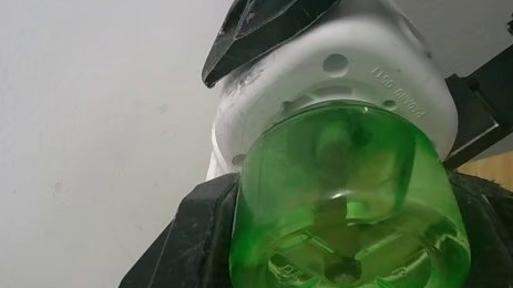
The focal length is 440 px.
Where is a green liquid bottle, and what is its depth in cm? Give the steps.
Location: (345, 235)
Edge pixels: (236, 207), (465, 232)
Span in the image = sqrt((465 - 236)^2 + (232 - 207)^2) = 230 px
Actual span: about 3.9 cm
Depth = focal length * actual span / span in the image = 440 * 3.9 / 230 = 7.5 cm
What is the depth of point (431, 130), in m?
0.096
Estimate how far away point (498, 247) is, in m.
0.067
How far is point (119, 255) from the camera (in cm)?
30.8
